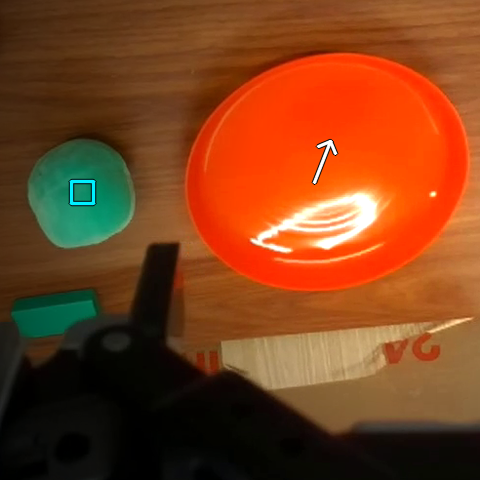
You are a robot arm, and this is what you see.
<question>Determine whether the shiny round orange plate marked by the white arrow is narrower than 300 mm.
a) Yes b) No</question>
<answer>a) Yes</answer>
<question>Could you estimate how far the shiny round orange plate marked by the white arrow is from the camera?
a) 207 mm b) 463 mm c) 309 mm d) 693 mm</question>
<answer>b) 463 mm</answer>
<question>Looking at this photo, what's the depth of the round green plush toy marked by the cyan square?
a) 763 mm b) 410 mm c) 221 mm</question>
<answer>b) 410 mm</answer>
